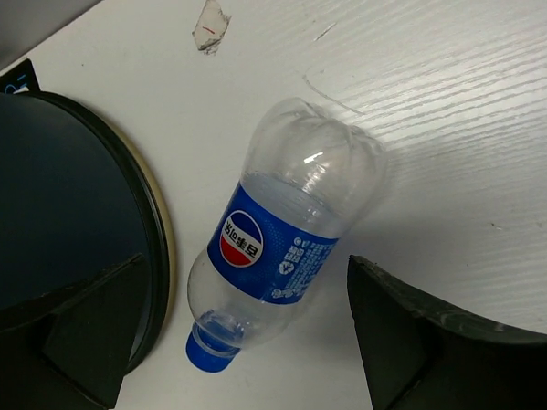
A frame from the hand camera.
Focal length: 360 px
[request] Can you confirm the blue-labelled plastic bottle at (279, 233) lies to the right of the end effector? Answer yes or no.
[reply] Yes
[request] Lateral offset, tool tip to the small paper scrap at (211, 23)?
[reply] Left: 2.3 cm
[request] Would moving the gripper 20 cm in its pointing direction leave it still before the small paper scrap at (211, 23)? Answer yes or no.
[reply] No
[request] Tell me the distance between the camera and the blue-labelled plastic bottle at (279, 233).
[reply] 15.1 cm
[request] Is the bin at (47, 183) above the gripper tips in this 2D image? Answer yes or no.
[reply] Yes
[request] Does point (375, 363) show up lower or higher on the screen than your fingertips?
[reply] Lower
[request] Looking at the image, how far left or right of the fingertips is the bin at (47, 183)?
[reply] Left: 10.1 cm
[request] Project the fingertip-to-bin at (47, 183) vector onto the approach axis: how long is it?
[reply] 4.6 cm
